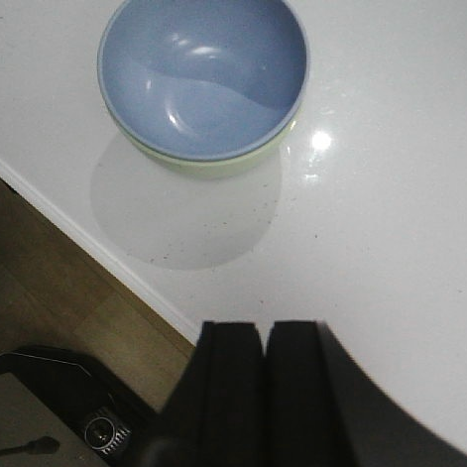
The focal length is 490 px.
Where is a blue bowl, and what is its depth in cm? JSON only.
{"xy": [202, 78], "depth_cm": 36.9}
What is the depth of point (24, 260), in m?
1.179
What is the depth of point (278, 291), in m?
0.331
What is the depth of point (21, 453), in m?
0.696
